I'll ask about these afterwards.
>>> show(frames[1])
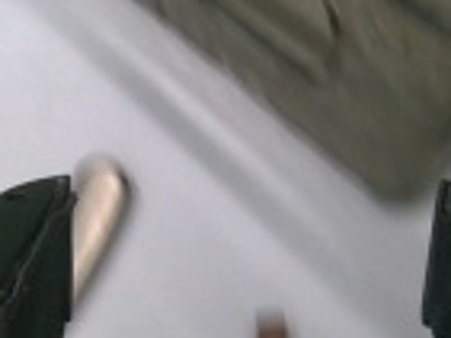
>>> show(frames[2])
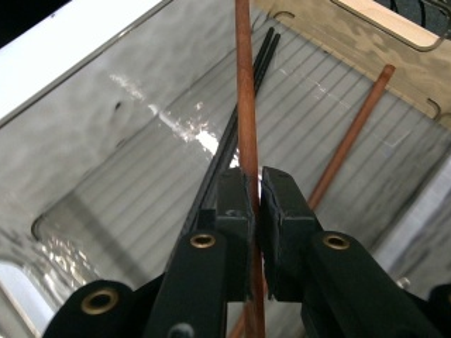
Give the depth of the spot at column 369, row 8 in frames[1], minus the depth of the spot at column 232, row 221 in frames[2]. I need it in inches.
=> 3.3 in
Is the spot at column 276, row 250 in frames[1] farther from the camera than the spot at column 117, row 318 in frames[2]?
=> yes
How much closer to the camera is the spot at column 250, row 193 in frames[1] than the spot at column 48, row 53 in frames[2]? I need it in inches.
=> 1.7 in
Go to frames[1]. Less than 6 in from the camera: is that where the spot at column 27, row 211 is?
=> yes
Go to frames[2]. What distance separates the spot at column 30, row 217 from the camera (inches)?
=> 7.5 in
